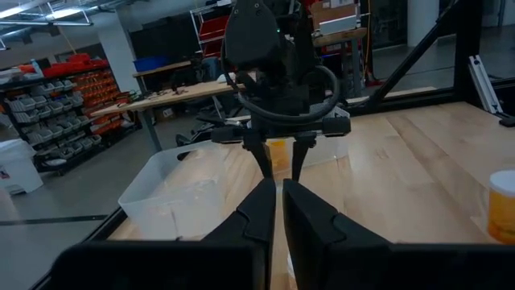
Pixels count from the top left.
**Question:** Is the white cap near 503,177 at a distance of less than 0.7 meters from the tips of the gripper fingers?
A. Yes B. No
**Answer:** A. Yes

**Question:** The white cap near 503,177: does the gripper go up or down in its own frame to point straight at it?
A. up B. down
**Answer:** B. down

